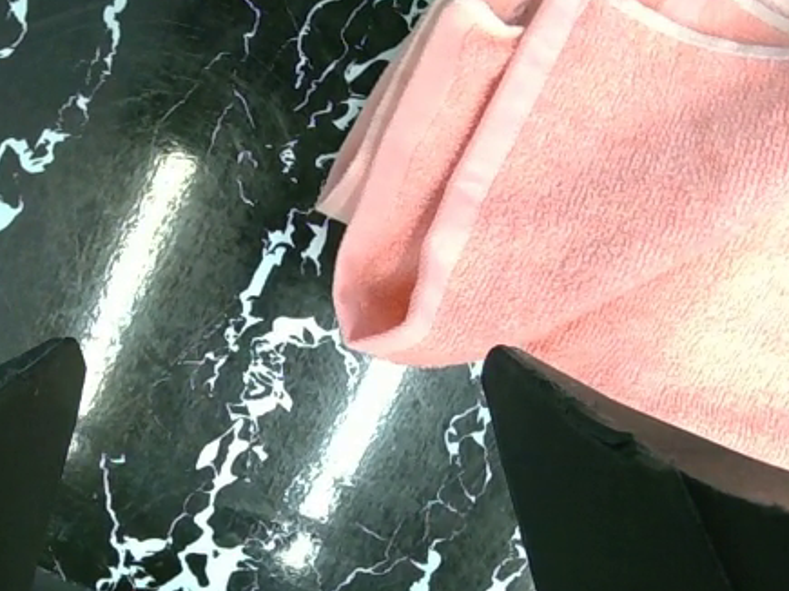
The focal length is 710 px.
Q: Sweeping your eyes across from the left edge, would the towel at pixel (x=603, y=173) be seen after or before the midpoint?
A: after
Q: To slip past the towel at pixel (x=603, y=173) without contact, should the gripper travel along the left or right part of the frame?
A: left
